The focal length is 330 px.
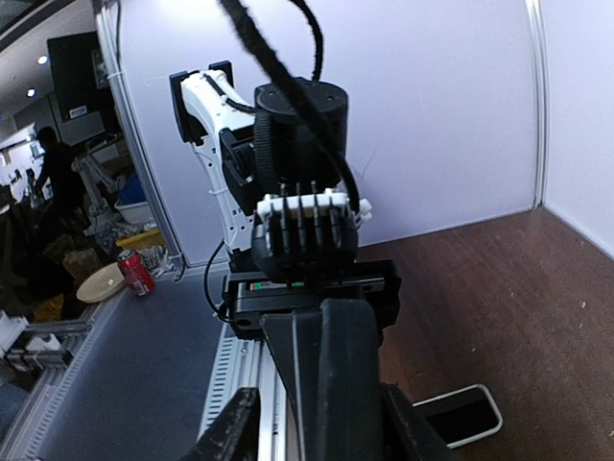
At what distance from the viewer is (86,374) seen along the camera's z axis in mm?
510

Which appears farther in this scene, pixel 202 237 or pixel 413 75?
pixel 202 237

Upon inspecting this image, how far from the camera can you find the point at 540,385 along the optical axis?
33.5cm

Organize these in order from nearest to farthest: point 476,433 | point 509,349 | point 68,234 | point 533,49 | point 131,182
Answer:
point 476,433 → point 509,349 → point 533,49 → point 131,182 → point 68,234

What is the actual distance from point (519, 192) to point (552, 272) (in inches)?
13.54

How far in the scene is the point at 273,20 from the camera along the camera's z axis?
1.897 feet

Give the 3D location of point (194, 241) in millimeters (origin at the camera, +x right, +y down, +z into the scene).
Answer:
(-302, 34, 799)

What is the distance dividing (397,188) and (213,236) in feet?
1.544

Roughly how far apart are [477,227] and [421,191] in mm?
165

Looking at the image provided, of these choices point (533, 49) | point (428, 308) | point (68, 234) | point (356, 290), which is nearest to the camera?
point (356, 290)

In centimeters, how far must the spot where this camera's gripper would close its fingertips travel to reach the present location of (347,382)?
2.0

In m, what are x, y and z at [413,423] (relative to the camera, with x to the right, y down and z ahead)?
(0.025, 0.048, 0.068)

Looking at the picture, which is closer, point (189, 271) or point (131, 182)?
point (189, 271)

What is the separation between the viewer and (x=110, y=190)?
1165mm

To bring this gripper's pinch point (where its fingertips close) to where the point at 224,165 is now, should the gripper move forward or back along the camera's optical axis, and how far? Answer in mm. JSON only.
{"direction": "forward", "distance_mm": 194}

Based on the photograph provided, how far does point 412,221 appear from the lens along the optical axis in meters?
0.800

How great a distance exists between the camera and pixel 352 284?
17.8 cm

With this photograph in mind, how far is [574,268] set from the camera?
50.6cm

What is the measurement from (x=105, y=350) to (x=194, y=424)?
32.6 centimetres

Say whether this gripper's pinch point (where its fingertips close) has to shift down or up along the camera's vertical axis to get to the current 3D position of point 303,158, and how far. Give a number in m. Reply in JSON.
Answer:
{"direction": "up", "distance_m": 0.096}

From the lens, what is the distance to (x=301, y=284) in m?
0.175

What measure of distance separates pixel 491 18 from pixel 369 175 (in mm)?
505

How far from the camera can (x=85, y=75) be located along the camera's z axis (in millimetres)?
642

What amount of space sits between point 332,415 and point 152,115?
2.470 feet

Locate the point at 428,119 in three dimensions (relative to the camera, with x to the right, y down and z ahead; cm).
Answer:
(26.9, -25.1, 69.1)

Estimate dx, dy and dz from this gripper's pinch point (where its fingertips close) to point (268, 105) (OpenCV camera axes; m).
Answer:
(-0.028, -0.128, 0.093)

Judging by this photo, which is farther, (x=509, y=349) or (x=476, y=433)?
(x=509, y=349)
